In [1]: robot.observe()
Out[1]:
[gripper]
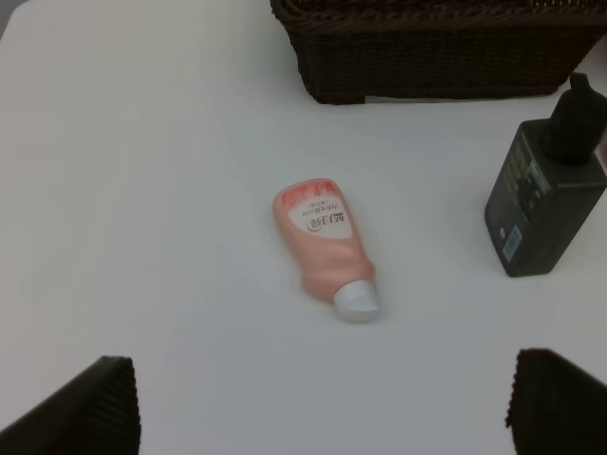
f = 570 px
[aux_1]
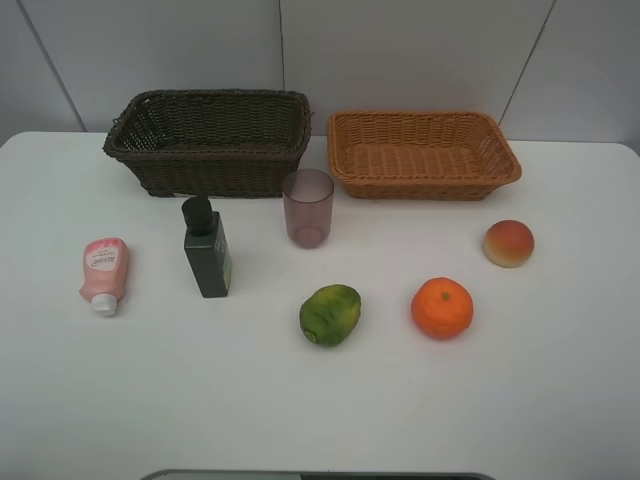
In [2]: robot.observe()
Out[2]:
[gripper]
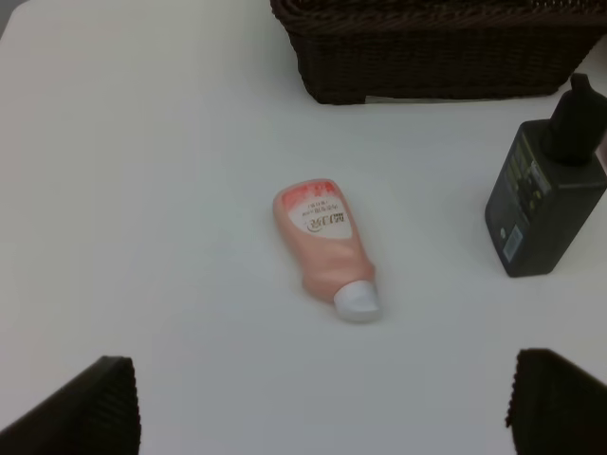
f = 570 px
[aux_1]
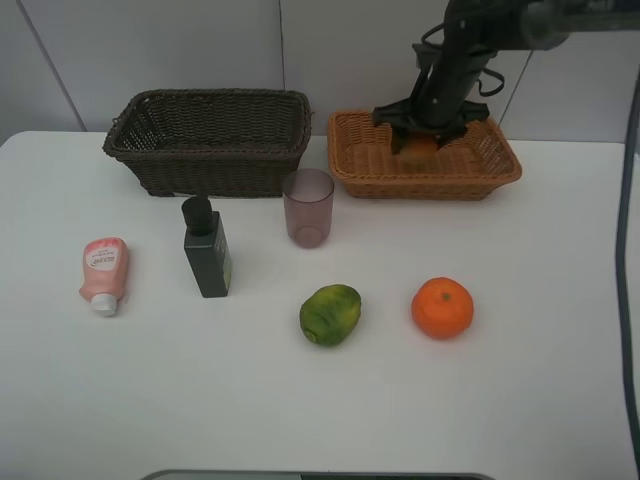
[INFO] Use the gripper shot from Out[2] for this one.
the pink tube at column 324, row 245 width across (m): 0.05
